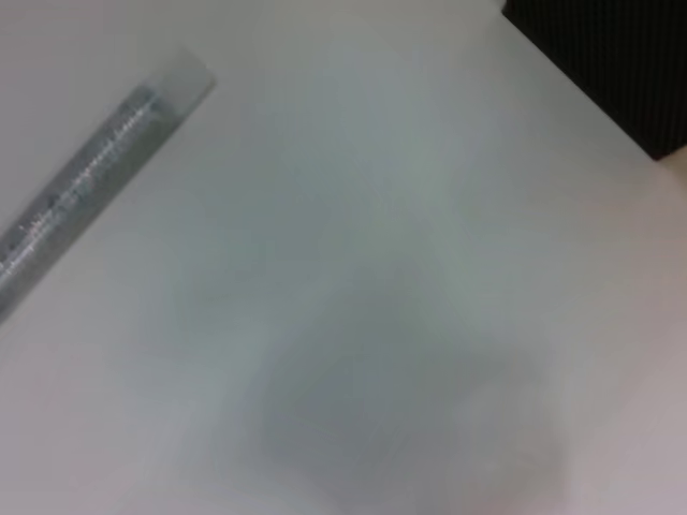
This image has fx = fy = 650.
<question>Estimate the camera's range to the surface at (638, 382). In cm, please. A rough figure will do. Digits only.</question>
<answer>20</answer>
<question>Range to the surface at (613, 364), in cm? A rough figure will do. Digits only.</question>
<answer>20</answer>
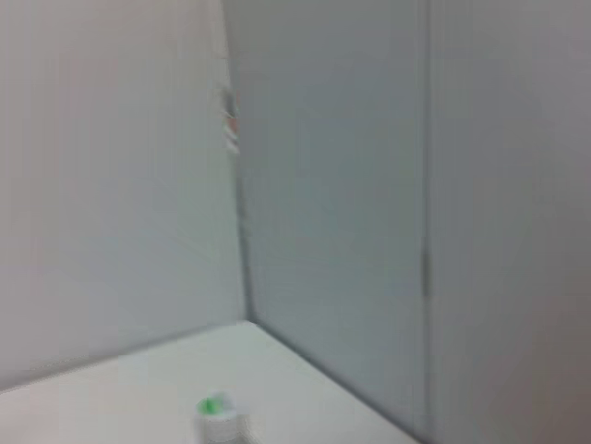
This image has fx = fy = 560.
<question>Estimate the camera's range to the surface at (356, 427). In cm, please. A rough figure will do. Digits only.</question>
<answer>61</answer>
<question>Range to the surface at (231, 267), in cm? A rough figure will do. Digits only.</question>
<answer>89</answer>
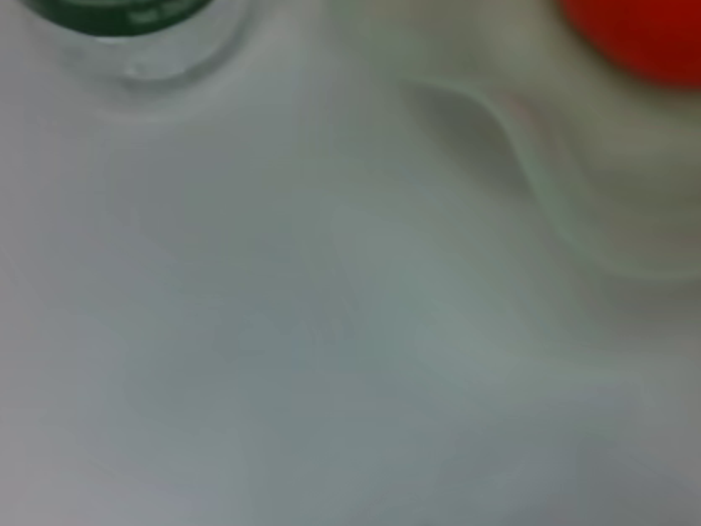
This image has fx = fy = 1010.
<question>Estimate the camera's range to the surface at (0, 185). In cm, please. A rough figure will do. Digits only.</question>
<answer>25</answer>
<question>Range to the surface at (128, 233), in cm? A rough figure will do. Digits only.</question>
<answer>25</answer>
